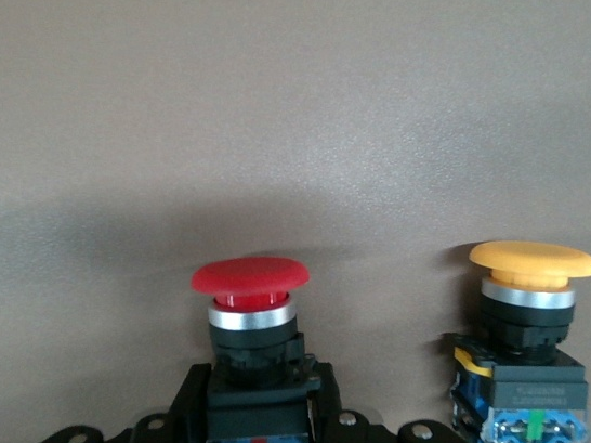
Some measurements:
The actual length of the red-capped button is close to 1.4 inches.
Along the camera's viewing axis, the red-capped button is 5.1 inches out.
